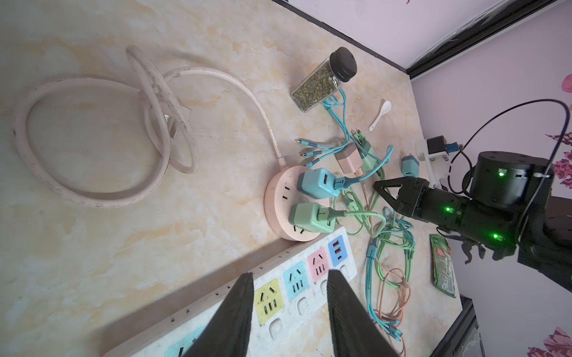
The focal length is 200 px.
From the herb jar, the jaws are off to the left as seen in the photo.
the on-screen vertical direction for getting the white power strip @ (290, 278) to the herb jar is up
